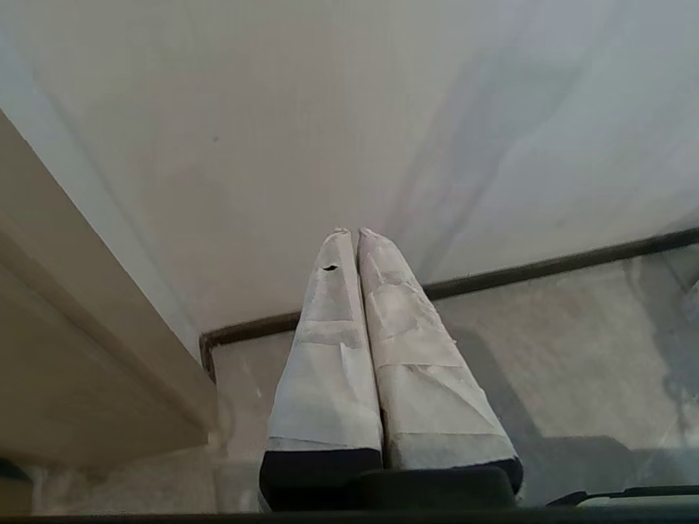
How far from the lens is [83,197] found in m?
0.41

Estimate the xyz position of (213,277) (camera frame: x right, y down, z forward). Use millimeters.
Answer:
(-173, 20, 593)

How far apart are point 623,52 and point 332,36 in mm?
274

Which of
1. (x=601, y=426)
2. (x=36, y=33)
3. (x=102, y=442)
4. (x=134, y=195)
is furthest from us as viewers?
(x=601, y=426)

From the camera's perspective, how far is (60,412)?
0.43 metres

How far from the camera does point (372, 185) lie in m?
0.52

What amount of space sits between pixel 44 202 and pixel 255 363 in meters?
0.50

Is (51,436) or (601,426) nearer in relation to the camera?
(51,436)

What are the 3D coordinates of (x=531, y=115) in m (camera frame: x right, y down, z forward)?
(0.177, -0.144, 0.486)

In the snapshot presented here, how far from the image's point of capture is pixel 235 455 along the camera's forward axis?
0.67 m

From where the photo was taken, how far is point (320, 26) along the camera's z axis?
342mm

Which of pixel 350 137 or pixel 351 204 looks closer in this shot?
pixel 350 137

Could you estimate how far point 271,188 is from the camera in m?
0.48

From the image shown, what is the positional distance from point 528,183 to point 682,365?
439mm

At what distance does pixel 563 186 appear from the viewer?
62.3 cm

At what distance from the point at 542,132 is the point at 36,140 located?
1.540ft

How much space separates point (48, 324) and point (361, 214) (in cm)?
34.9

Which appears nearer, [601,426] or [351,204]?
[351,204]

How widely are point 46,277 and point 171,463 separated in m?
0.48

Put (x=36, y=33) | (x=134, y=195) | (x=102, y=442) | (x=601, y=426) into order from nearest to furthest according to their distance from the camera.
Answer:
(x=36, y=33)
(x=134, y=195)
(x=102, y=442)
(x=601, y=426)

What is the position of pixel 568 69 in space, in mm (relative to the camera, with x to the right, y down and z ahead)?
(195, -173, 446)

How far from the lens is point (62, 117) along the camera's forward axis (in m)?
0.34

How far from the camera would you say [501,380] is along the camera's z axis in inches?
29.63
